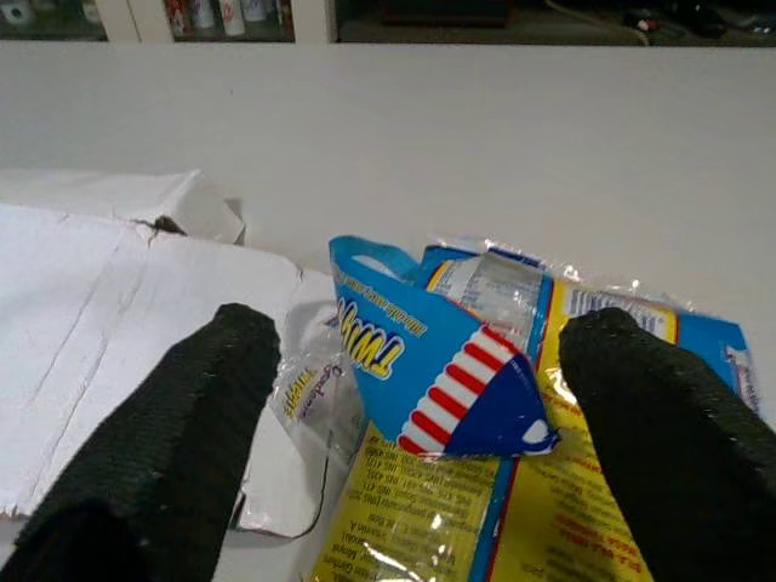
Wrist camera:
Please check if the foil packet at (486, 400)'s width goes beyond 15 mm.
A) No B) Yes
B
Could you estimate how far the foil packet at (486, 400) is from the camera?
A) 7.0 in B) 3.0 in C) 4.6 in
C
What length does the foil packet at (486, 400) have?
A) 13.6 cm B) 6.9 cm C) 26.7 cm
B
